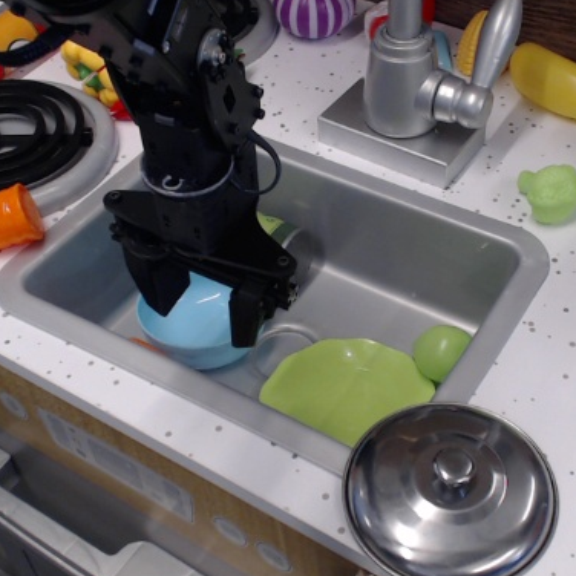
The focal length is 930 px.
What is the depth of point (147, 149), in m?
0.39
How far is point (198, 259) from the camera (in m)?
0.45
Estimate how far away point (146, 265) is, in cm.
45.5
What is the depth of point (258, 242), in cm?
43.8
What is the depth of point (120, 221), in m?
0.46
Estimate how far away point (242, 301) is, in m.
0.44
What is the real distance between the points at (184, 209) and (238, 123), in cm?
4.9
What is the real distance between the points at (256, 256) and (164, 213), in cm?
4.6
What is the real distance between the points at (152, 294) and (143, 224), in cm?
4.8
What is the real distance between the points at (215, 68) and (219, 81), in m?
0.009
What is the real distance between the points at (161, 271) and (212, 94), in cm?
14.4
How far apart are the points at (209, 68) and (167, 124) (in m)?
0.04
